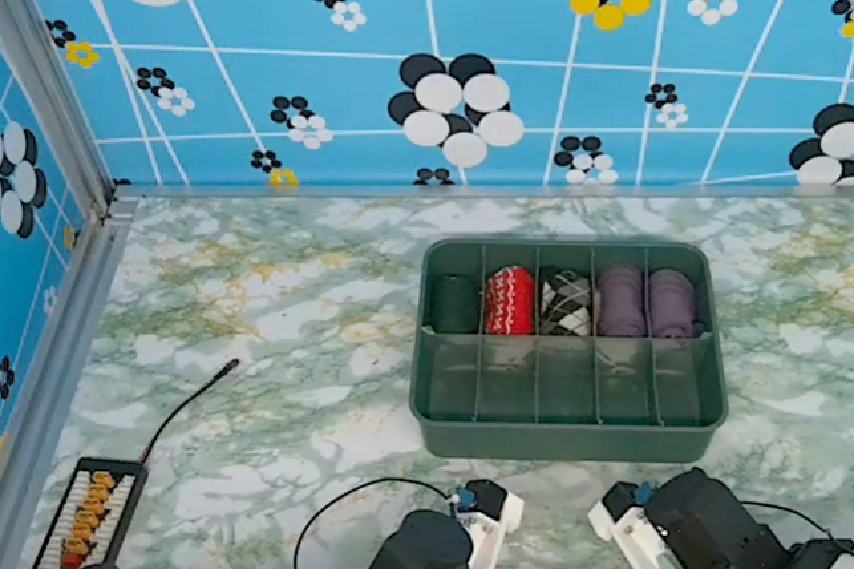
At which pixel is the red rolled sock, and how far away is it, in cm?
(512, 291), 104.8 cm
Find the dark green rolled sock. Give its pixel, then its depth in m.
(456, 299), 1.050 m
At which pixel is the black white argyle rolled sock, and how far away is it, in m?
(565, 294), 1.044 m
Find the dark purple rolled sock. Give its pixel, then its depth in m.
(671, 291), 1.046 m
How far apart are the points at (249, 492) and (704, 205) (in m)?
0.634
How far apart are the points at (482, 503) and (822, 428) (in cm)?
40.2
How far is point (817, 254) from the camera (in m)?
1.164
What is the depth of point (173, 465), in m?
0.991
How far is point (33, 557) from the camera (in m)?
0.913
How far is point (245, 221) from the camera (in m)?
1.200
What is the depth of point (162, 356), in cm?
107.4
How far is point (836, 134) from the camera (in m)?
1.202
